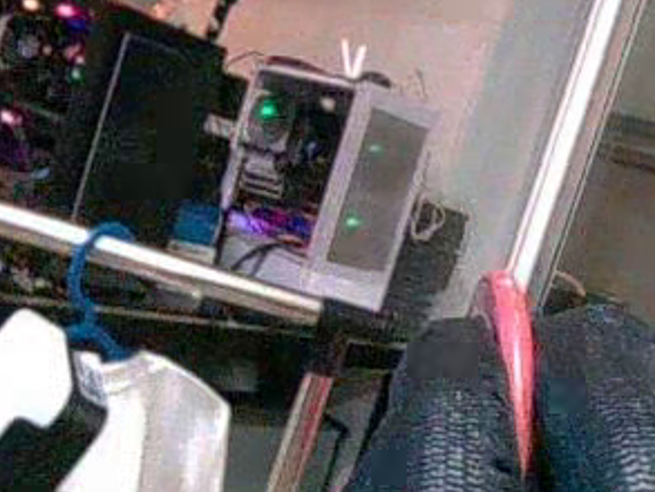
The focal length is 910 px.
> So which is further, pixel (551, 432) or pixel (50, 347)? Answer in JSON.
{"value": "pixel (50, 347)"}
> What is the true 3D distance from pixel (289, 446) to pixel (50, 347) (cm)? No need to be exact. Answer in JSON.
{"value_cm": 44}
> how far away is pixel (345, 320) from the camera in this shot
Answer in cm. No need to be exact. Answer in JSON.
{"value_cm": 69}
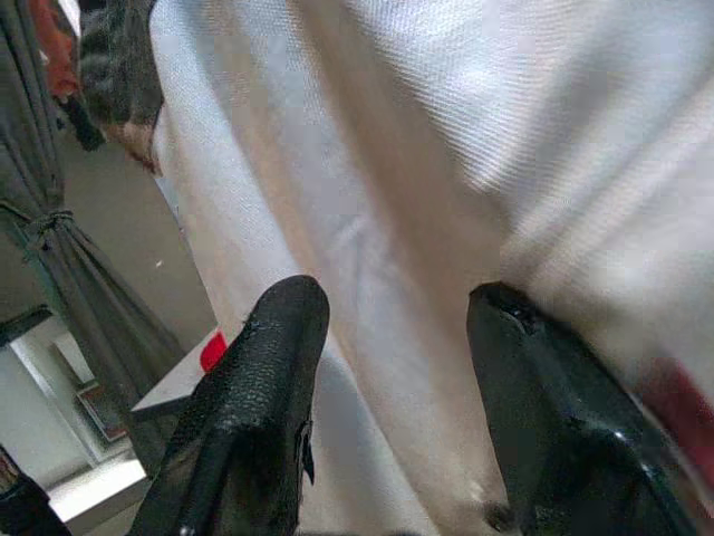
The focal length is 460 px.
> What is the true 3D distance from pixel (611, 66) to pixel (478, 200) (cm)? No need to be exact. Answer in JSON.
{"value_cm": 3}
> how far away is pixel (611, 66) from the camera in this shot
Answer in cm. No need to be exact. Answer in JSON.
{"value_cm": 7}
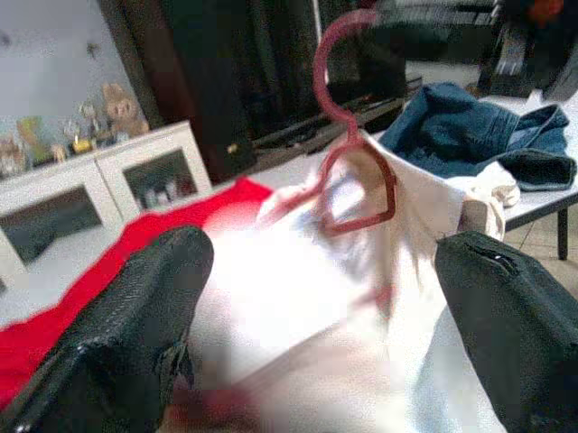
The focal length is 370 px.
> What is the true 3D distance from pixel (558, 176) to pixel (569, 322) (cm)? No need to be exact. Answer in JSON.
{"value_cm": 55}
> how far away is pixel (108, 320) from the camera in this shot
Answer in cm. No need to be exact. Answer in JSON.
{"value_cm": 6}
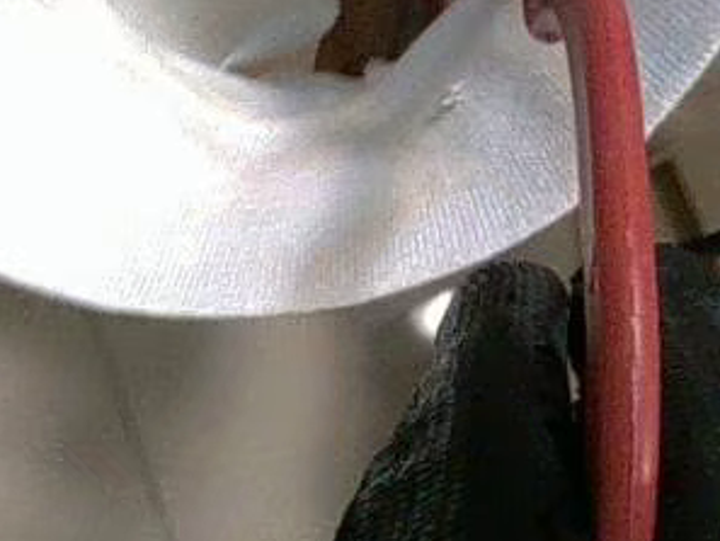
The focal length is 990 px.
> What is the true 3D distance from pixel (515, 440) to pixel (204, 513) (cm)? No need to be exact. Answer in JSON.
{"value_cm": 84}
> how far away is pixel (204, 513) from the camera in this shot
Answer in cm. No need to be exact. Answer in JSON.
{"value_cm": 87}
